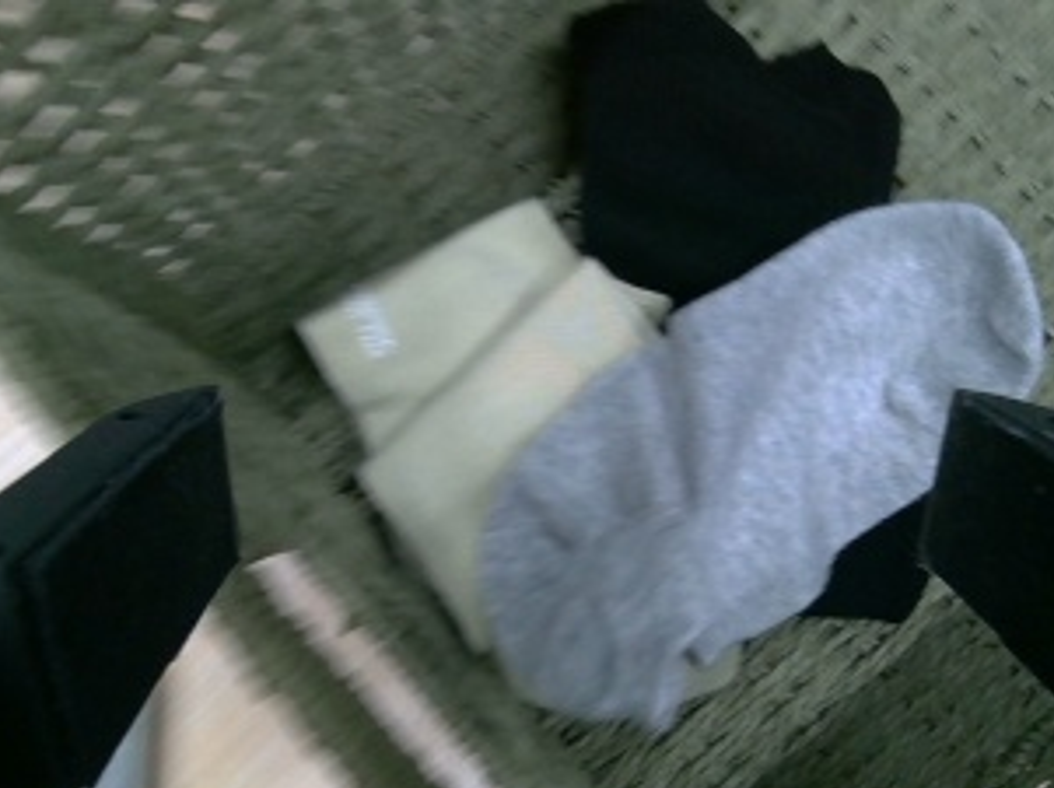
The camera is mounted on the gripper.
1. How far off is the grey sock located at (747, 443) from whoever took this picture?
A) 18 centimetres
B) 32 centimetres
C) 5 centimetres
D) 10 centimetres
A
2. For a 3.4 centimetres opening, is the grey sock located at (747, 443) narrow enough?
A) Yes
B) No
B
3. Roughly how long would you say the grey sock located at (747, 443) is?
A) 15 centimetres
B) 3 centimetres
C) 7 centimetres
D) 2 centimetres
A
